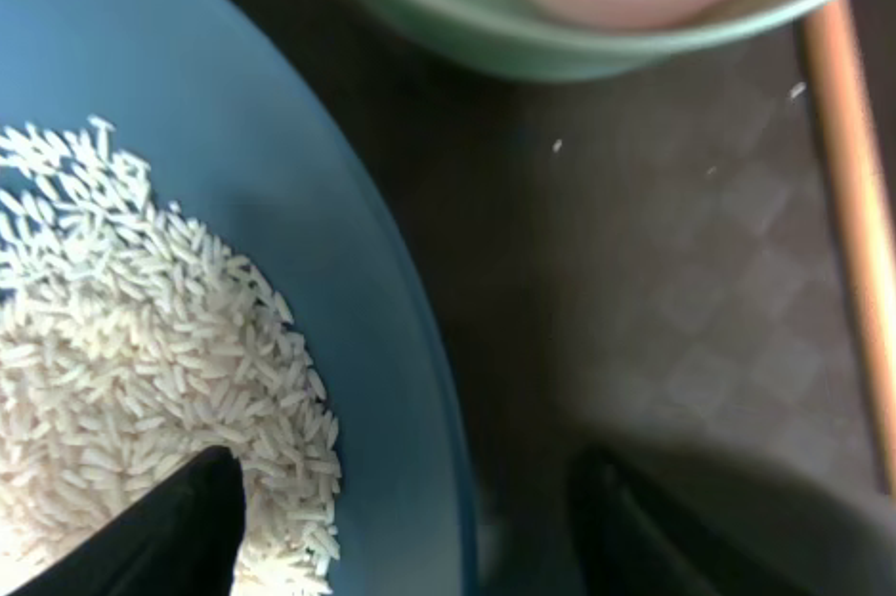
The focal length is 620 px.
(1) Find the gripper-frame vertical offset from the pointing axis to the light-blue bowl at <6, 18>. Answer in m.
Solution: 0.063 m up
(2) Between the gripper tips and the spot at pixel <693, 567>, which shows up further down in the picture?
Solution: The spot at pixel <693, 567>
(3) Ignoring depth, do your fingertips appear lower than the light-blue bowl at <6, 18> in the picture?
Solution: Yes
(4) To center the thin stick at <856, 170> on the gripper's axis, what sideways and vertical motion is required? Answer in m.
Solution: 0.094 m to the right, then 0.033 m up
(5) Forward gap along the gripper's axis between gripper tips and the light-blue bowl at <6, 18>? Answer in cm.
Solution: Approximately 4.3 cm
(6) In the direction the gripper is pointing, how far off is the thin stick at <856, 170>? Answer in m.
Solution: Approximately 0.051 m
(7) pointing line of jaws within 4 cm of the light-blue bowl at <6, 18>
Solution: No
